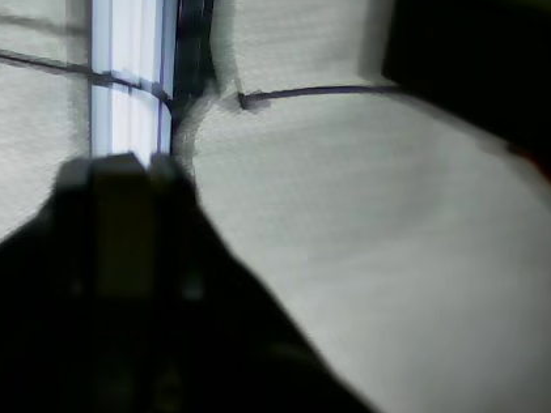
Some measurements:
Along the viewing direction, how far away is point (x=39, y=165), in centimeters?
~68.6 centimeters
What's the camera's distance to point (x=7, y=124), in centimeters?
~64.3 centimeters
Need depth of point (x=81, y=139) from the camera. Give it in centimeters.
~69.7 centimeters
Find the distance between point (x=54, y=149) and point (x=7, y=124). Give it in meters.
~0.058 meters
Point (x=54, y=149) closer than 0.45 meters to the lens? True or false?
false
